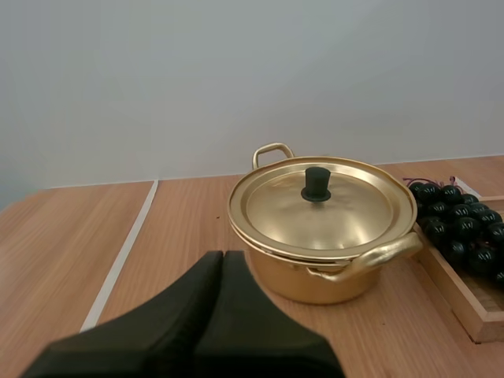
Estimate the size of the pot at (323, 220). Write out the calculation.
Physical span ≈ 15.8 cm
Opposite edges: (227, 207), (414, 251)
Span in pixels = √((414 - 227)² + (251 - 207)²) = 192 px
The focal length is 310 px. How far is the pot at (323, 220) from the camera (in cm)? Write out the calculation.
Distance from the camera = focal length · physical span / span in pixels = 310 · 15.8 / 192 = 25.5 cm
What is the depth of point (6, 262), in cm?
34.4
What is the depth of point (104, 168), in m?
0.48
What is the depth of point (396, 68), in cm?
42.4
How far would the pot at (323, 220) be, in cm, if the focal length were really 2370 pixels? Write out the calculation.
Distance from the camera = focal length · physical span / span in pixels = 2370 · 15.8 / 192 = 195.0 cm
